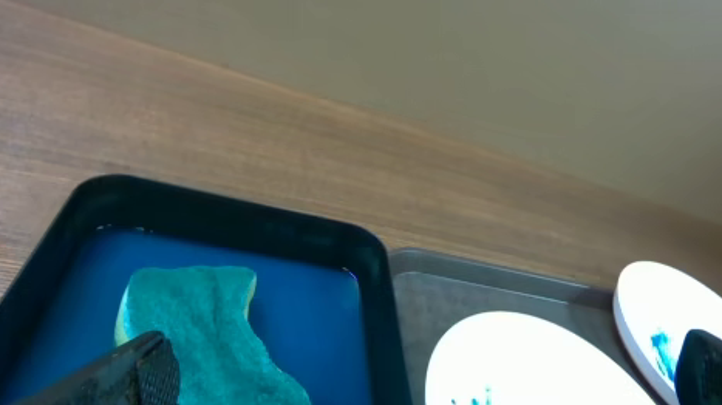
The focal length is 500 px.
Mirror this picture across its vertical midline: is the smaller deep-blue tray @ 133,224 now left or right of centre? Right.
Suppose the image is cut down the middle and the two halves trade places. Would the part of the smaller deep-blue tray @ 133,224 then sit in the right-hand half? Yes.
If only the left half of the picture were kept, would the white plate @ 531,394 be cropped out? Yes.
